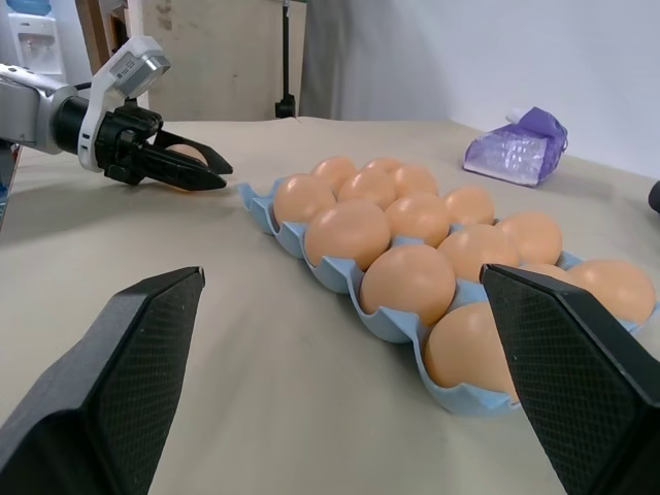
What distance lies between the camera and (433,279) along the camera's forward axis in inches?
7.64

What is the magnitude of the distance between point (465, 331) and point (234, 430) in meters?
0.10

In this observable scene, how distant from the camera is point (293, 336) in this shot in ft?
0.70

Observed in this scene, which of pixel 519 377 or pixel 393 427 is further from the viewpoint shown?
pixel 393 427

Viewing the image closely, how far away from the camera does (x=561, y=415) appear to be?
0.232ft

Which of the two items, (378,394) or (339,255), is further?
(339,255)

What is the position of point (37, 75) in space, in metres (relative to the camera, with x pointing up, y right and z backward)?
(0.139, -0.232, -0.325)

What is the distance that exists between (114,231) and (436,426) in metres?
0.26

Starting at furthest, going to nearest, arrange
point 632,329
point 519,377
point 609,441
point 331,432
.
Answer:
point 632,329 > point 331,432 > point 519,377 > point 609,441

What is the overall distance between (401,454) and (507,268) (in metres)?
0.10

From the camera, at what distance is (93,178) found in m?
0.39

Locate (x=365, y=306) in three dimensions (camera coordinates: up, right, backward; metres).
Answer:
(-0.031, 0.021, -0.208)

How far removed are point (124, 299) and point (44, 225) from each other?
0.28 m

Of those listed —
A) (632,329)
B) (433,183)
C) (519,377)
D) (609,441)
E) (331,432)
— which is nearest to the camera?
(609,441)

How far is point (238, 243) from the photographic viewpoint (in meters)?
0.30

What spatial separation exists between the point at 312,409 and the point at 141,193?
28.3 cm

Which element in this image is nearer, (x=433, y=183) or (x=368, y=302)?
(x=368, y=302)

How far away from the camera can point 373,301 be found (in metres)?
0.20

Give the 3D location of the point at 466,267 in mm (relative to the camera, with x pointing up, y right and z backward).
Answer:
(-11, 77, -219)

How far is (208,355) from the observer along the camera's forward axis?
7.62 inches

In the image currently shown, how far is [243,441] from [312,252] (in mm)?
108

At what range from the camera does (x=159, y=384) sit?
74mm

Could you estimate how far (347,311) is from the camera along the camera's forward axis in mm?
240
